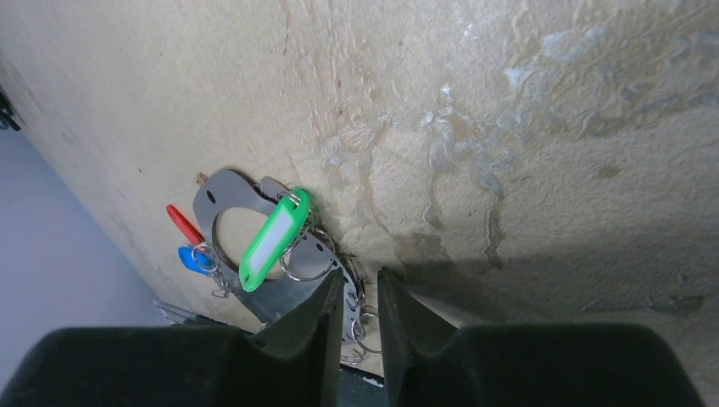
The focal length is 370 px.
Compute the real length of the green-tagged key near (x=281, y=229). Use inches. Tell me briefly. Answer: About 1.9 inches, I think.
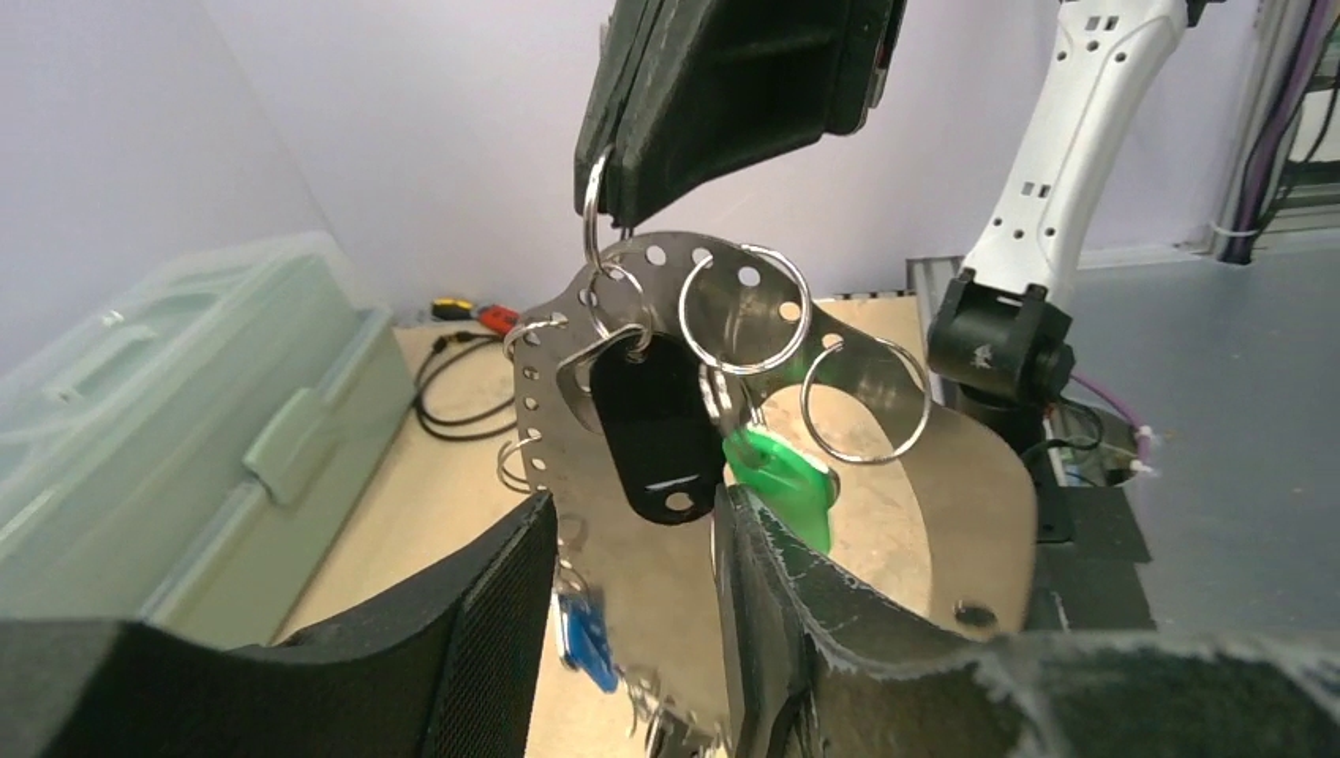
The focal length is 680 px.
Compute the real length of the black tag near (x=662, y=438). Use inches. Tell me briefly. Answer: About 1.6 inches, I think.
